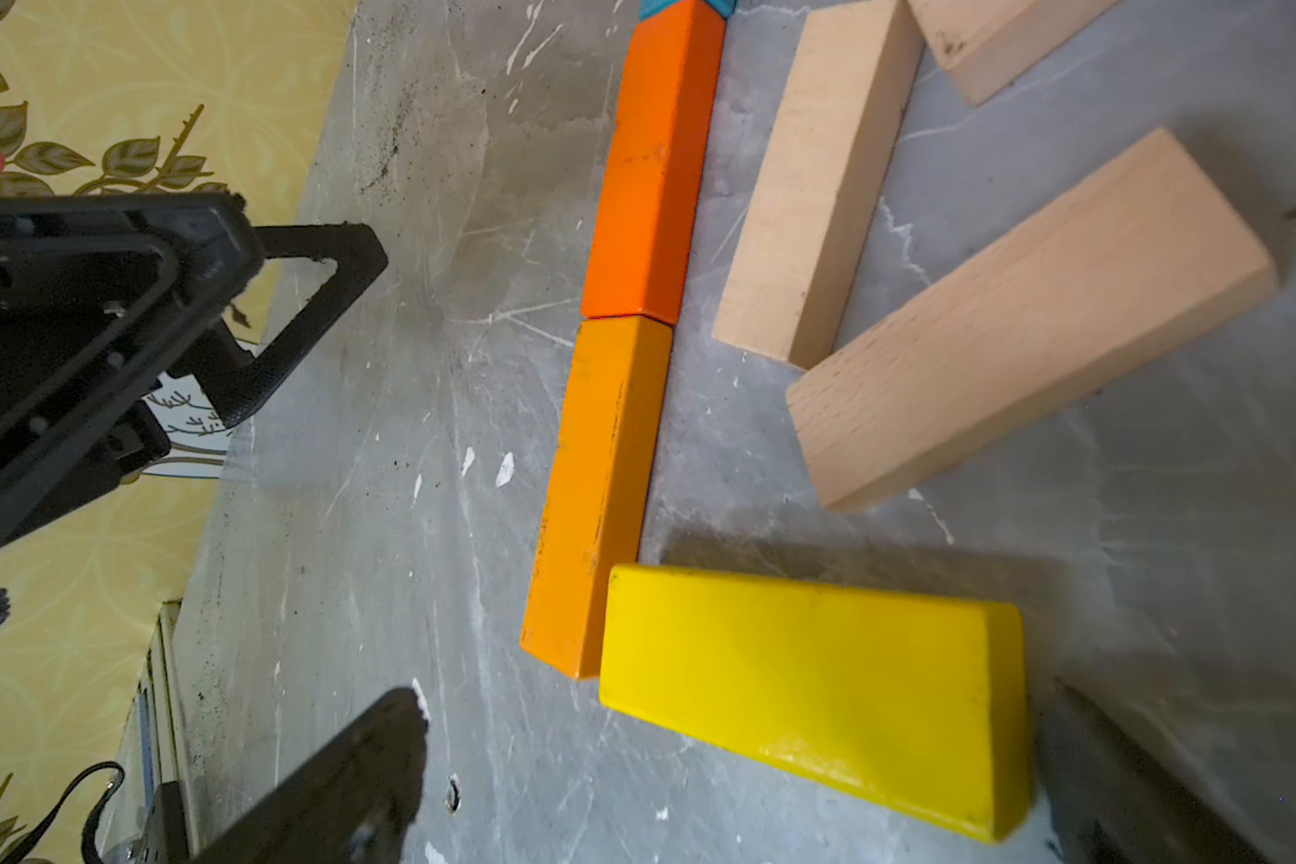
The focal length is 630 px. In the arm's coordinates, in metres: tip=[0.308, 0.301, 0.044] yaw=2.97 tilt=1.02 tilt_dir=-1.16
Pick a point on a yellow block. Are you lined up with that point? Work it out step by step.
Yellow block: at (812, 676)
Going straight down, the gripper lands at: (806, 709)
Gap right in the image ≈ 0.001 m
Gap up in the image ≈ 0.004 m
Image right, in the arm's axes = (cos(yaw), sin(yaw)) = (cos(2.97), sin(2.97)) = (-0.985, 0.171)
Image up, in the arm's axes = (-sin(yaw), cos(yaw)) = (-0.171, -0.985)
Move = gap right * image right + gap up * image up = 0.001 * (-0.985, 0.171) + 0.004 * (-0.171, -0.985) = (-0.002, -0.004) m
Target = tip + move = (0.308, 0.301) + (-0.002, -0.004) = (0.306, 0.297) m
Length of the move = sqrt((-0.002)^2 + (-0.004)^2) = 0.004 m
Lined up (within 0.02 m)? 0.004 < 0.02, so yes
